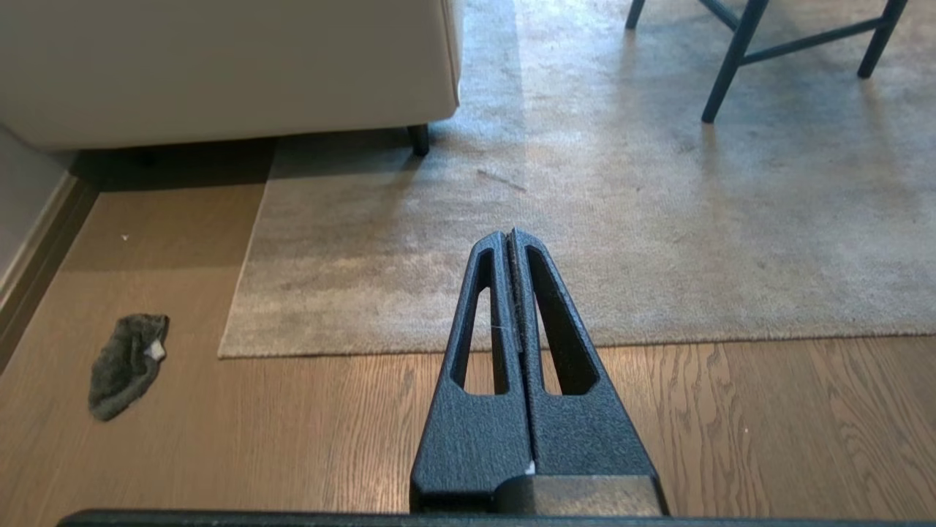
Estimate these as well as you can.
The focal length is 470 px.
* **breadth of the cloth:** 0.108 meters.
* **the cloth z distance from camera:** 0.805 meters.
